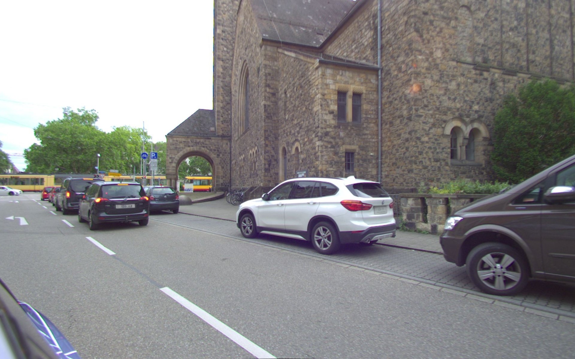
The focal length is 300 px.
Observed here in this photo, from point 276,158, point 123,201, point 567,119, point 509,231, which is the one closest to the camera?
point 509,231

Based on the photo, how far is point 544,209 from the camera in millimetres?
3512

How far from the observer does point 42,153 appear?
7270 centimetres

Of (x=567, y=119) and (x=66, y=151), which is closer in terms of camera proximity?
(x=567, y=119)

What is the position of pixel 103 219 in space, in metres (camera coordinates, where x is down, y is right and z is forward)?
(1.27, -5.77, 9.58)

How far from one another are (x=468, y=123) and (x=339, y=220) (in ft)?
34.8

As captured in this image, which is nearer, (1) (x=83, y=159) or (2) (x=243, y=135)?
(2) (x=243, y=135)

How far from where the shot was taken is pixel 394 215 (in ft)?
21.1

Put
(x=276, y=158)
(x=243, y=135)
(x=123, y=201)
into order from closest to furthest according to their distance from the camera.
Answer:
(x=123, y=201)
(x=276, y=158)
(x=243, y=135)

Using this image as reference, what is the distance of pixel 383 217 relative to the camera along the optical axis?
6.05m

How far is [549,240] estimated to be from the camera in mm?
3426

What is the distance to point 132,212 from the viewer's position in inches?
401

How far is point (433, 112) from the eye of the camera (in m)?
12.5

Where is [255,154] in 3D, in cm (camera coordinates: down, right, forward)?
(-174, -206, 2200)

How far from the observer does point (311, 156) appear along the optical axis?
14.5 meters

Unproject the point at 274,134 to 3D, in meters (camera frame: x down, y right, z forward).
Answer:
(-2.81, -0.56, 19.78)

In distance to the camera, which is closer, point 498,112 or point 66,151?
point 498,112

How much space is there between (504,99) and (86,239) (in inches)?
689

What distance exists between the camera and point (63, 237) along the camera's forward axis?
8.90 meters

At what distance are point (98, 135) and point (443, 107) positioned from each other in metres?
82.8

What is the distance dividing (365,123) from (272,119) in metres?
7.30

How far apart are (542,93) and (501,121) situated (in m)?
1.79

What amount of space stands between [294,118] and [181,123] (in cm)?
2195
